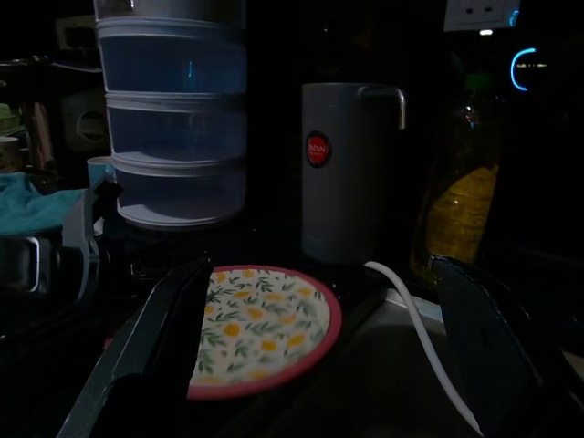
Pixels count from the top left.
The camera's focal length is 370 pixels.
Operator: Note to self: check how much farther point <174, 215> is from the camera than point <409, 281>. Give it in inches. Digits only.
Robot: 4.4
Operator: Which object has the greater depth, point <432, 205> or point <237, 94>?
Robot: point <237, 94>
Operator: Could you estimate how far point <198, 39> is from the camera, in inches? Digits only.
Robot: 21.3
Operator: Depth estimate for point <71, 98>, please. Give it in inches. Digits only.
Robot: 28.9
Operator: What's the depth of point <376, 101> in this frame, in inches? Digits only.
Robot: 16.8
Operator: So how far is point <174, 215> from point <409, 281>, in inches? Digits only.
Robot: 14.5
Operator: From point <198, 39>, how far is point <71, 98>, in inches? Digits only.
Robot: 14.1
